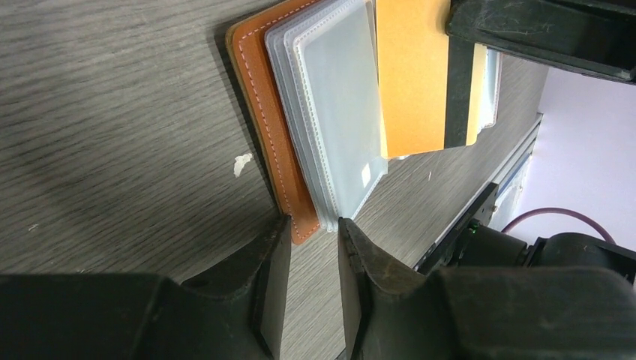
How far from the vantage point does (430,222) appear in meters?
0.304

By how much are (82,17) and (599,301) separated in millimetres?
107

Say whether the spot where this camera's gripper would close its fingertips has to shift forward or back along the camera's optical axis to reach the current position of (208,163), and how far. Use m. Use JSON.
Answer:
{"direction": "back", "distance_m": 0.037}

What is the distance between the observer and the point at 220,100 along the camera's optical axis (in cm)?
10.8

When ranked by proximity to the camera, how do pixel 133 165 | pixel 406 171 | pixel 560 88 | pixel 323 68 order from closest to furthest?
pixel 133 165 → pixel 323 68 → pixel 406 171 → pixel 560 88

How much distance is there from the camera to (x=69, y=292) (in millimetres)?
33

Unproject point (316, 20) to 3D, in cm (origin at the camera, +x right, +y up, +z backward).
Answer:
(0.0, 5.6, -11.1)

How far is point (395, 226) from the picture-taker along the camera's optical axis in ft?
0.810

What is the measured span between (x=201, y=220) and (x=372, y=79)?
9.6cm

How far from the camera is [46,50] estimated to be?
2.87 inches

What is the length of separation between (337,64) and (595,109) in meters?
0.552

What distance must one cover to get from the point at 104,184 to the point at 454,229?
0.346 m

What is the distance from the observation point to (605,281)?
3.4cm

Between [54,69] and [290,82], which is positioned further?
[290,82]

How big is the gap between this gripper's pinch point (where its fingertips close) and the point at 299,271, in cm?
4.0

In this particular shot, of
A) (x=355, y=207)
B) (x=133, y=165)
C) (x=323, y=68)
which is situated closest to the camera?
(x=133, y=165)

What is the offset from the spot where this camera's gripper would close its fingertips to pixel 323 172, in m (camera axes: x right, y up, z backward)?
(0.005, 0.022, 0.015)

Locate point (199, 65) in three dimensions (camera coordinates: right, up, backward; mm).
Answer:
(-36, 36, -99)

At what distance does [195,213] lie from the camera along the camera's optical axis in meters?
0.116

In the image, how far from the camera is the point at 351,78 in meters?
0.134

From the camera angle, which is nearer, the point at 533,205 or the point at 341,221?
the point at 341,221

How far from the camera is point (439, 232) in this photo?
33.6cm

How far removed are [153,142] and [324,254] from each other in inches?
4.64

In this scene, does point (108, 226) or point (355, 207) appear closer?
point (108, 226)

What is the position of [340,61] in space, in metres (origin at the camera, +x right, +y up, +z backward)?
(0.009, 0.047, -0.125)

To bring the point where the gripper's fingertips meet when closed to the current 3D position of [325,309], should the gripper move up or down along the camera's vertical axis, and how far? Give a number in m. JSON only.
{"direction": "down", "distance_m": 0.065}

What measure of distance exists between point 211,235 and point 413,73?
0.381ft
